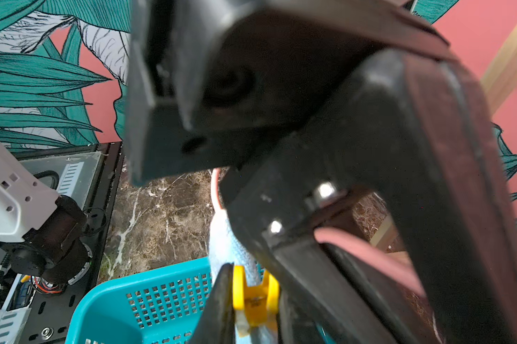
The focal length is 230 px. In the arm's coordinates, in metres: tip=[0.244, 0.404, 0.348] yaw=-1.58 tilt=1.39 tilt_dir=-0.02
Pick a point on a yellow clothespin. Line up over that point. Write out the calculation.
Yellow clothespin: pixel (253, 303)
Going straight down, the gripper lands at: (254, 274)
Gap right in the image ≈ -0.001 m
Gap up in the image ≈ -0.014 m
Image right, in the arm's axes = (cos(yaw), sin(yaw)) = (cos(-1.58), sin(-1.58)) = (-0.009, -1.000)
Image up, in the arm's axes = (-sin(yaw), cos(yaw)) = (1.000, -0.009)
Move = gap right * image right + gap up * image up = -0.001 * (-0.009, -1.000) + (-0.014) * (1.000, -0.009) = (-0.014, 0.001) m
New position = tip + move = (0.244, 0.404) + (-0.014, 0.001) = (0.230, 0.405) m
Length of the move = sqrt((-0.014)^2 + 0.001^2) = 0.014 m
Lined up to begin with (within 0.02 m)? 0.014 < 0.02, so yes
